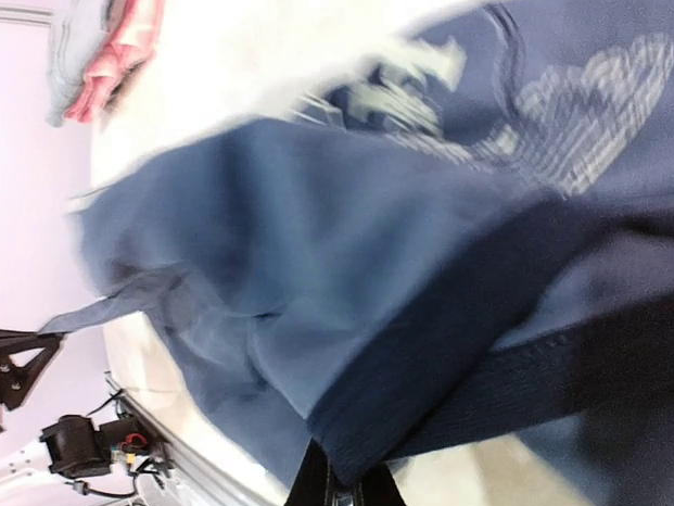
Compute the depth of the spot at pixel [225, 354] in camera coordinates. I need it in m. 0.218 m
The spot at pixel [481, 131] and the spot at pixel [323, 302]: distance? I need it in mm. 80 mm
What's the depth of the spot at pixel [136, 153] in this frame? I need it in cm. 38.3 cm
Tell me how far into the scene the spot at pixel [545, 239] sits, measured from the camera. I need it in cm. 8.3 cm
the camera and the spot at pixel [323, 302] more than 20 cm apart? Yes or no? no
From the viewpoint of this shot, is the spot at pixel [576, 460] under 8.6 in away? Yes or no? yes
